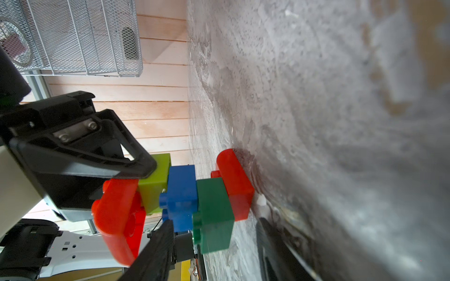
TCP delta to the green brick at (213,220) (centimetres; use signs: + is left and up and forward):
(0.2, 1.0, -0.3)
